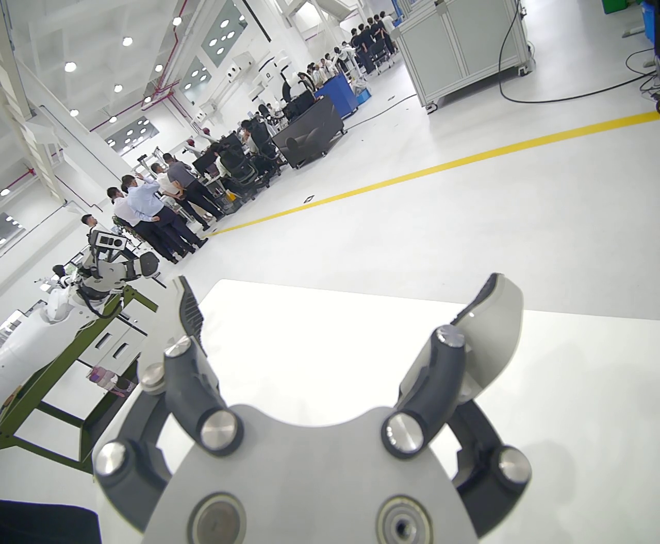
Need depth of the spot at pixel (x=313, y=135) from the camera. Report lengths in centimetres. 326 centimetres
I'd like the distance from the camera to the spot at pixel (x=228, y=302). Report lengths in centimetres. 71 centimetres
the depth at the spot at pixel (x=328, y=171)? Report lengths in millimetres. 3055 millimetres
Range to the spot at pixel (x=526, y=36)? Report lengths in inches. 65 inches
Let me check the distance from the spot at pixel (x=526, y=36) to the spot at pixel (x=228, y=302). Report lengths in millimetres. 2714 millimetres
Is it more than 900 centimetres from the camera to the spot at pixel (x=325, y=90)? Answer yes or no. no
